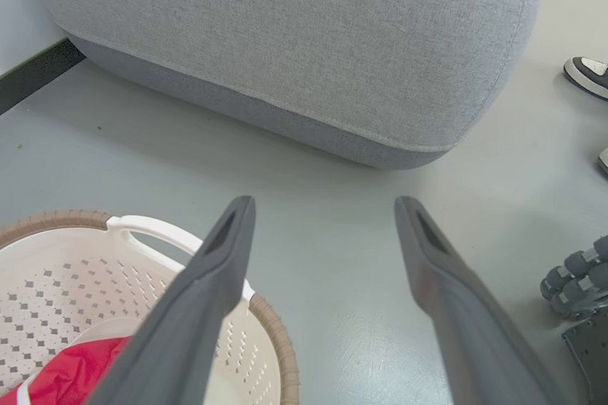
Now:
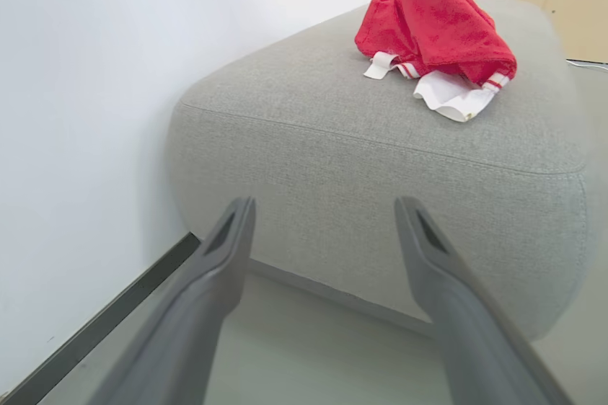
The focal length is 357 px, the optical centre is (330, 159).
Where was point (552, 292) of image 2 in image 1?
[472, 85]
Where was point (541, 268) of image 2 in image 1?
[468, 52]
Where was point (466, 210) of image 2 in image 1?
out of view
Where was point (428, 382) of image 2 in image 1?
[334, 198]
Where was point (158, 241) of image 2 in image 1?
[18, 47]
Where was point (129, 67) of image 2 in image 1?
out of view
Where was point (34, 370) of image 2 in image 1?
out of view
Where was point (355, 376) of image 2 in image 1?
[260, 191]
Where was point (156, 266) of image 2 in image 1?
[17, 74]
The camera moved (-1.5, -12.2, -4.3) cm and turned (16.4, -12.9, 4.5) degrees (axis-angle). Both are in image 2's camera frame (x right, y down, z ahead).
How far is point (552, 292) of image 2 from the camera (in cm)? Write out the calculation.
Same point in image 1: (472, 85)
Lens distortion: small
Without the rotation = (472, 85) rotated by (-16.4, 12.9, -4.5) degrees = (568, 171)
Parallax in y = 171 - 292 = -121 px
Pixels from centre = 171 - 159 = 12 px
Depth = (focal length × move down - pixels from centre × move ahead) / parallax = (357 × (-12.2) - 12 × (-4.3)) / (-121) = (-4355.4 - (-51.6)) / (-121) = -4303.8 / (-121) = 35.6 cm
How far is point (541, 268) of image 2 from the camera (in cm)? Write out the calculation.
Same point in image 1: (468, 52)
Lens distortion: small
Without the rotation = (468, 52) rotated by (-16.4, 12.9, -4.5) degrees = (555, 137)
Parallax in y = 137 - 268 = -131 px
Pixels from centre = 137 - 159 = -22 px
Depth = (focal length × move down - pixels from centre × move ahead) / parallax = (357 × (-12.2) - (-22) × (-4.3)) / (-131) = (-4355.4 - 94.6) / (-131) = -4450 / (-131) = 34.0 cm
